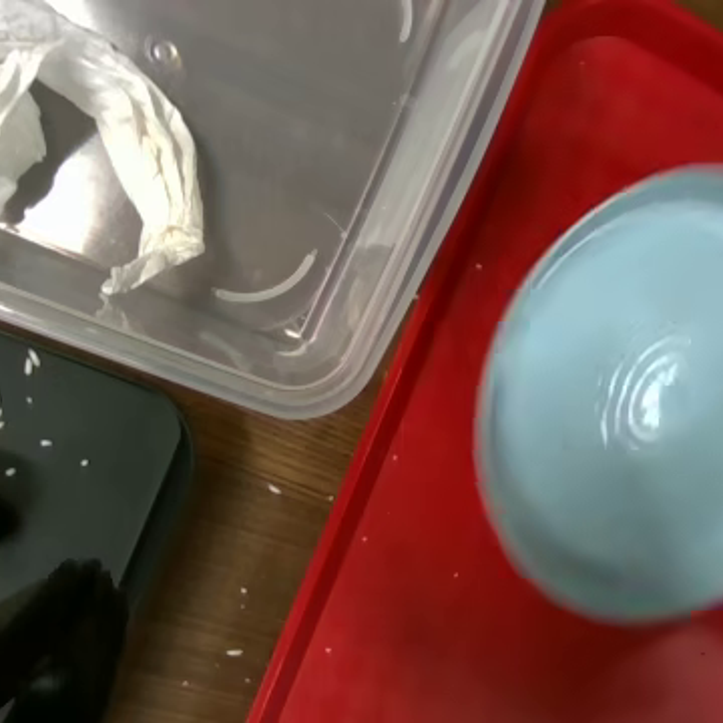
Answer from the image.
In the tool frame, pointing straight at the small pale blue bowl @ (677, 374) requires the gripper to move down.
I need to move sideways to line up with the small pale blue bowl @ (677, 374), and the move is 11 cm to the right.
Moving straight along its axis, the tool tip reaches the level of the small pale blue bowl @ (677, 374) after 19 cm.
